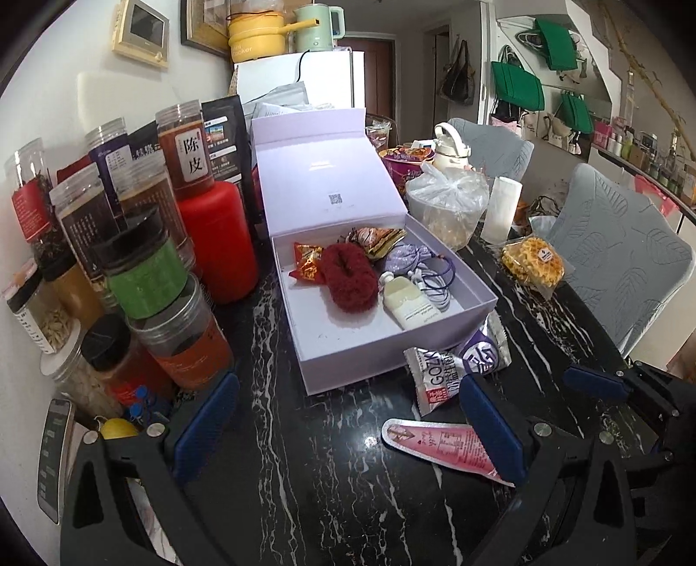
Prompt: Tell me which of the open white box located at (374, 344) and the bagged container located at (448, 205) is more distant from the lens. Answer in JSON.
Response: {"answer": "bagged container"}

Prompt: How far away does the wrapped waffle located at (533, 261) sit from the point where this was shot, in millimeters? Roughly is fine. Answer in JSON.
Response: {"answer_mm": 333}

Prompt: How far is the small cream bottle located at (409, 301) from where the picture was taken, in millimeters? Roughly is fine. Answer in JSON.
Response: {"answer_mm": 318}

Prompt: Less than 600 millimeters between the lens and the dark red fluffy scrunchie located at (348, 277)? Answer in JSON.
Response: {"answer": true}

Prompt: Can you measure the spot at (434, 117) to the small cream bottle located at (409, 301), in millimeters? Roughly is fine. Answer in JSON.
Response: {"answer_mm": 3130}

